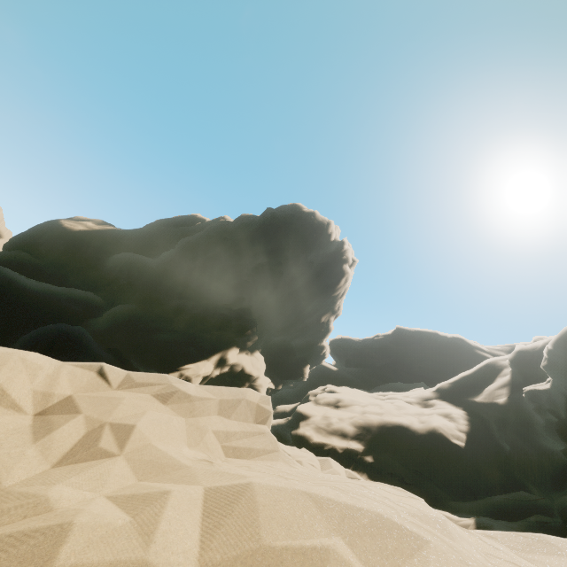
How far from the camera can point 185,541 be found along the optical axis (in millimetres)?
1401

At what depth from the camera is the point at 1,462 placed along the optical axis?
193cm

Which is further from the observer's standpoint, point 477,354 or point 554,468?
point 477,354

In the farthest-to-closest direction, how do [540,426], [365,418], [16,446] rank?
1. [365,418]
2. [540,426]
3. [16,446]

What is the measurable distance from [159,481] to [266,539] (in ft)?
3.16

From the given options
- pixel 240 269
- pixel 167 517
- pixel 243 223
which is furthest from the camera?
pixel 243 223

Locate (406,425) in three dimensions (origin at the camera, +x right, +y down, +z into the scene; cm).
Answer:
(990, 1147, 2288)

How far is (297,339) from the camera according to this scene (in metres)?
38.1

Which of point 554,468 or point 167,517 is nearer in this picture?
point 167,517

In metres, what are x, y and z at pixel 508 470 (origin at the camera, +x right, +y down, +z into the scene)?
(15.61, 12.97, 19.62)

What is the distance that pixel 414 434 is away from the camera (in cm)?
2203

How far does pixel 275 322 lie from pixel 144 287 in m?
14.5

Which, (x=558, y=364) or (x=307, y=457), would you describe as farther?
(x=307, y=457)

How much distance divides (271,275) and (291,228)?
646cm

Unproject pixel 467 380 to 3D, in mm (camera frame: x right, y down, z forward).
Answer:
(19230, 10148, 29656)

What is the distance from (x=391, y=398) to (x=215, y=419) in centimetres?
3193

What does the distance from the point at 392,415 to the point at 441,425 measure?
158 inches

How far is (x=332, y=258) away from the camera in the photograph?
3488 cm

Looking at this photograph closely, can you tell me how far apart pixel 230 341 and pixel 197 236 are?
13.6m

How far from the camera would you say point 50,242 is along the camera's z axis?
34031 mm

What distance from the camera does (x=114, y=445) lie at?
2357mm

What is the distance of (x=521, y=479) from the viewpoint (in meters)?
19.3

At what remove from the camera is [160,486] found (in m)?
1.83
